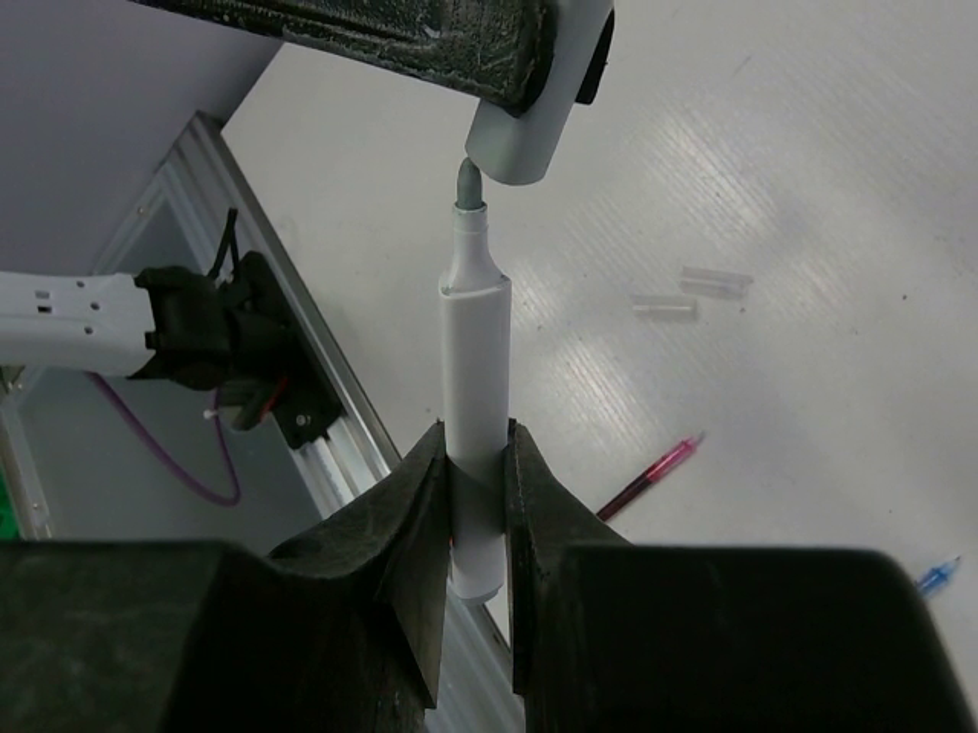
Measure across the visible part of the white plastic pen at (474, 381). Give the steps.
True span ≈ 1.2 cm
Opposite edges: (443, 381), (508, 381)
Span in pixels = 508 - 443 = 65 px
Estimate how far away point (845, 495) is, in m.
0.349
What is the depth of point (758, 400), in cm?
37.4
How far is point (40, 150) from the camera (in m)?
0.599
